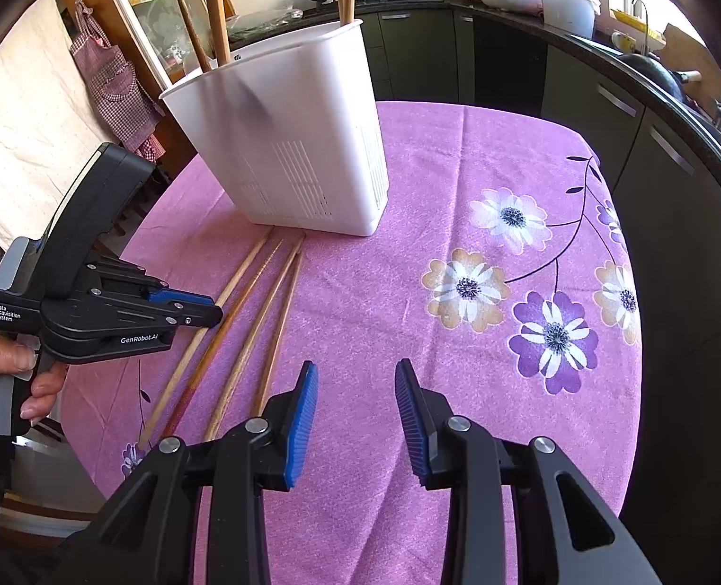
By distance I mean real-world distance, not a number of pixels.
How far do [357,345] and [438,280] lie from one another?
0.073 metres

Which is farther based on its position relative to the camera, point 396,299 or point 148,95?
point 148,95

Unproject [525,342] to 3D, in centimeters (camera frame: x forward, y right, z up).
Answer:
(16.8, 10.9, -3.2)

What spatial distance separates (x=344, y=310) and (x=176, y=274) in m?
0.194

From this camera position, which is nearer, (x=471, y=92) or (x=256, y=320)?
(x=256, y=320)

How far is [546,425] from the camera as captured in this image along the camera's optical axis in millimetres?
139

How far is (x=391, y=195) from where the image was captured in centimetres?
25.5

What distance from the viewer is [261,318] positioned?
8.34 inches

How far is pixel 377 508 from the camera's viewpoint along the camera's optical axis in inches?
5.35

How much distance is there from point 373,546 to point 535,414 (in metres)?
0.126

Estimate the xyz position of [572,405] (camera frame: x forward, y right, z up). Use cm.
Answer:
(14.0, 13.7, -7.1)

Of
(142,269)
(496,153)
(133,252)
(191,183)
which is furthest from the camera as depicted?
(191,183)

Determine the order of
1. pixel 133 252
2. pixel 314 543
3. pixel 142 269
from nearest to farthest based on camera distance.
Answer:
1. pixel 314 543
2. pixel 142 269
3. pixel 133 252

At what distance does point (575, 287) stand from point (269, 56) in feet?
0.811

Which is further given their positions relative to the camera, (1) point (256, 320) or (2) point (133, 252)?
(2) point (133, 252)

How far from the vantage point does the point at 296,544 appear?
5.06 inches

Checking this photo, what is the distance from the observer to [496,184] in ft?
0.789

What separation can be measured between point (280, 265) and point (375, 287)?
8.5 centimetres

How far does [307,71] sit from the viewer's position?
11.1cm

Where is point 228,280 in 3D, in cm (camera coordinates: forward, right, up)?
(24.2, -11.7, 1.2)

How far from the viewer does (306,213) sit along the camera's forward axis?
0.743 feet

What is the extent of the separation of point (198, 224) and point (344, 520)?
325 millimetres

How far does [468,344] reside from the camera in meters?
0.176
